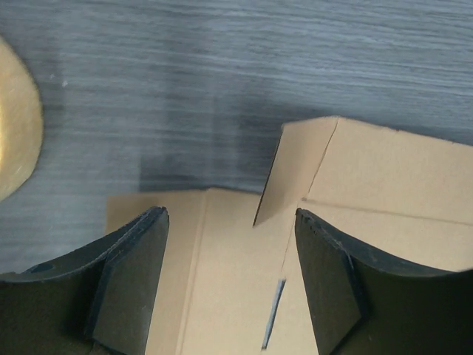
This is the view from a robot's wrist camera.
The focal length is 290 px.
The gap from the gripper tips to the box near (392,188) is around 0.126 m.
